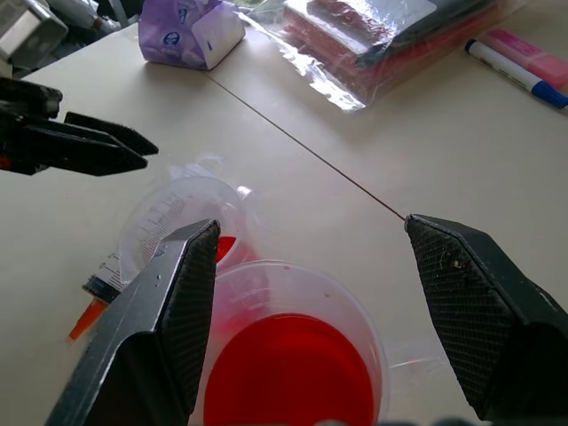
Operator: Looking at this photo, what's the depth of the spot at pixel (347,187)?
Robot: Approximately 0.312 m.
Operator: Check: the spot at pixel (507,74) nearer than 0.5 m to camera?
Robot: Yep.
